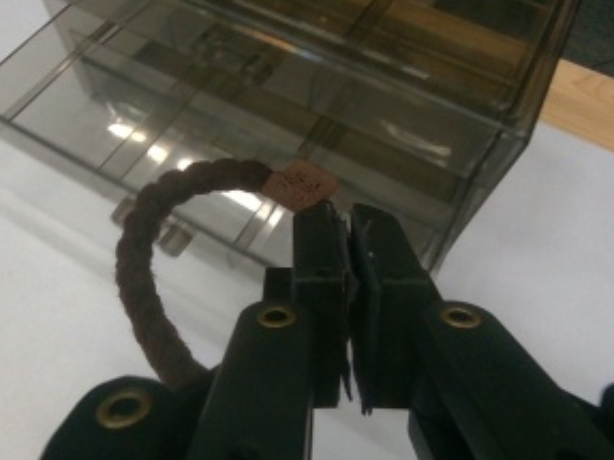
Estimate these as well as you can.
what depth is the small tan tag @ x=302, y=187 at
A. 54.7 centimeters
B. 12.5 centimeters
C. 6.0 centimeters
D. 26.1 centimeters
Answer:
B.
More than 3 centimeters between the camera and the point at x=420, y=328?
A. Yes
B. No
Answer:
A.
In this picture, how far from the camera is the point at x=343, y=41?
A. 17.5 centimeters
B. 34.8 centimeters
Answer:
A.
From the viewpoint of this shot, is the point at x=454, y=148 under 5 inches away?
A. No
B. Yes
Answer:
A.
